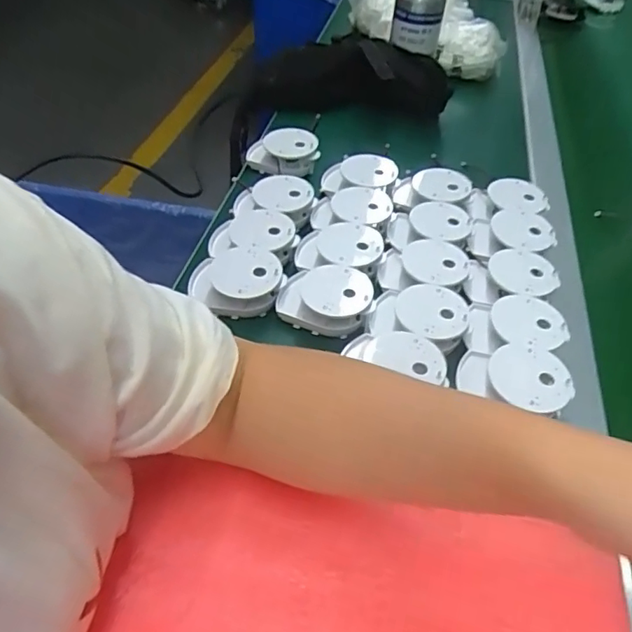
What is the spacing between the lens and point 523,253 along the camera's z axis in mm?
525

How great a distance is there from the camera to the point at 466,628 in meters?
0.32

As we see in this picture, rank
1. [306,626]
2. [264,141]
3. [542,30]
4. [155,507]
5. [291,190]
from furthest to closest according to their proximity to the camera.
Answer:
1. [542,30]
2. [264,141]
3. [291,190]
4. [155,507]
5. [306,626]

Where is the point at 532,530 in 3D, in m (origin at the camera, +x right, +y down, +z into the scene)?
(0.138, 0.136, 0.348)

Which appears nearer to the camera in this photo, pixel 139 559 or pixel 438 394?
pixel 438 394

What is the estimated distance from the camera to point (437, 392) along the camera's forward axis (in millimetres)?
283

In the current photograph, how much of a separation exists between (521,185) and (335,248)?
24.0 cm

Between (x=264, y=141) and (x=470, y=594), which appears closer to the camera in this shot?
(x=470, y=594)

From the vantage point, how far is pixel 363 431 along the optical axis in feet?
0.98

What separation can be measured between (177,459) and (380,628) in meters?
0.16

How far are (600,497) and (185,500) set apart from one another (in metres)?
0.25

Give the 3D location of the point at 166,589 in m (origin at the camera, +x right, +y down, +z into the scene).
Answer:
(-0.088, 0.160, 0.328)

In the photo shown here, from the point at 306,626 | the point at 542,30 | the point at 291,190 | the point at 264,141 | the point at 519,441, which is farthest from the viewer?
the point at 542,30

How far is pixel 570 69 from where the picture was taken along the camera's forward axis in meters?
1.20

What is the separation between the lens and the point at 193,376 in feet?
0.97

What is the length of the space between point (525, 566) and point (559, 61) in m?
1.19

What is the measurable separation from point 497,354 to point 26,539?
0.35 metres

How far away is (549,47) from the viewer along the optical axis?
46.44 inches

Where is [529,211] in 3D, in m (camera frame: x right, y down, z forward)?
(0.226, -0.111, 0.571)

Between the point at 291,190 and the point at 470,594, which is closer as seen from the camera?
the point at 470,594

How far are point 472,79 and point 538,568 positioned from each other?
0.74 meters

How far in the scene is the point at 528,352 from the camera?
438 mm

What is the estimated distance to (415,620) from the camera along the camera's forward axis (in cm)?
32.0
